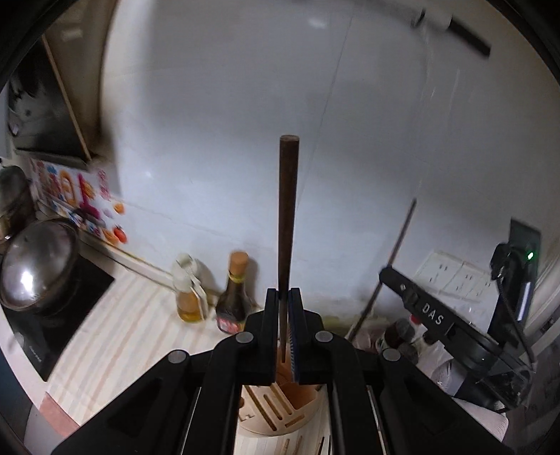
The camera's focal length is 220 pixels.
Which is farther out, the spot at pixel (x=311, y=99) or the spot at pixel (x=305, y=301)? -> the spot at pixel (x=305, y=301)
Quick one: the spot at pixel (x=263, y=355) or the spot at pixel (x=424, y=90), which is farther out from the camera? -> the spot at pixel (x=424, y=90)
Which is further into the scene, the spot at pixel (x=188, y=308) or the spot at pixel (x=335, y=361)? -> the spot at pixel (x=188, y=308)
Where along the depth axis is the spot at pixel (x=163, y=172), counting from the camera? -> about 13.9 in
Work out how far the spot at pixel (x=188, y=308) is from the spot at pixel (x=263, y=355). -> about 17.3 in
